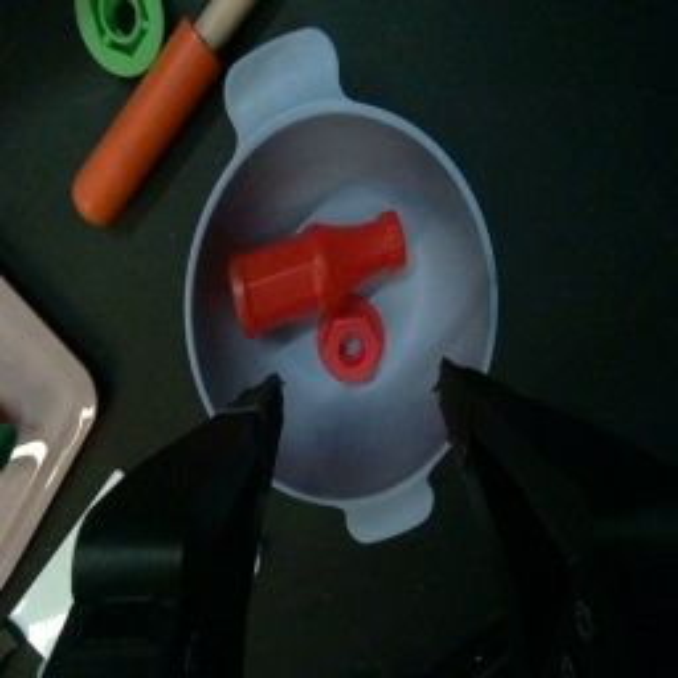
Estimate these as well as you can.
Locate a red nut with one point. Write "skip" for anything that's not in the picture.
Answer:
(353, 342)
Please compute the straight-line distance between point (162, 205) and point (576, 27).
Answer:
0.204 m
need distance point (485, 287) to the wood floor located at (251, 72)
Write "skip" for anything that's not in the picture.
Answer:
skip
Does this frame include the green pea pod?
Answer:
no
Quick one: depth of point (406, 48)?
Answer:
0.189 m
